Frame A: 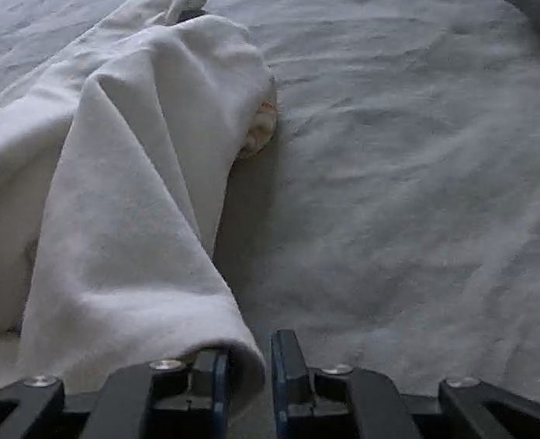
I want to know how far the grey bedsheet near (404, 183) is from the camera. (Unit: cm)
27.3 centimetres
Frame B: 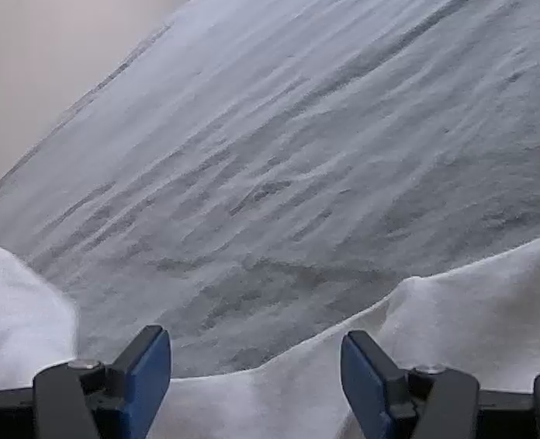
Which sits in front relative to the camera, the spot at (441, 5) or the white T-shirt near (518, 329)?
the white T-shirt near (518, 329)
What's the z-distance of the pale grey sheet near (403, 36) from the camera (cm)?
36.2 centimetres
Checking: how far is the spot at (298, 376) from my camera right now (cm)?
19.3 centimetres
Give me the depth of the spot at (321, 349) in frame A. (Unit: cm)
21.3 centimetres
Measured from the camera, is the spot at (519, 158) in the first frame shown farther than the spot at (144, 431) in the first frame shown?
yes
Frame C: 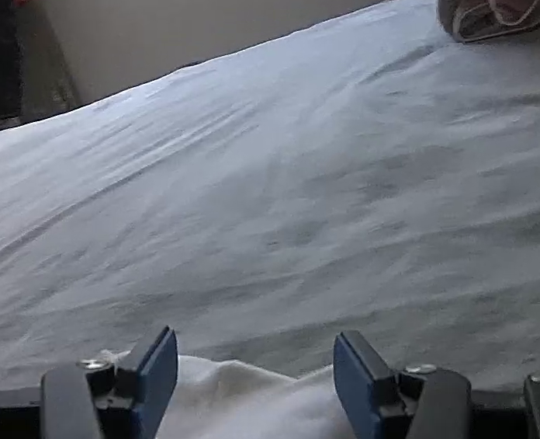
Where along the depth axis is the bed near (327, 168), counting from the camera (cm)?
42.3 centimetres
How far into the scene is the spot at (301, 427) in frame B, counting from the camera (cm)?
17.2 centimetres
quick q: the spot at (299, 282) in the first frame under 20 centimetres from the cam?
no
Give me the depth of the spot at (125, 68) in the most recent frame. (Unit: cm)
247.3 centimetres
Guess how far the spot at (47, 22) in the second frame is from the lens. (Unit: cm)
162.7 centimetres
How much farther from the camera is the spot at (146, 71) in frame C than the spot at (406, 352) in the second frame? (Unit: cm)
228.6 centimetres
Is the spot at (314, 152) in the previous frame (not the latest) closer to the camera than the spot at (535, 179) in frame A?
no
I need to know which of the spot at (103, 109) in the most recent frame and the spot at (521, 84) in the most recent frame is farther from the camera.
the spot at (103, 109) in the most recent frame
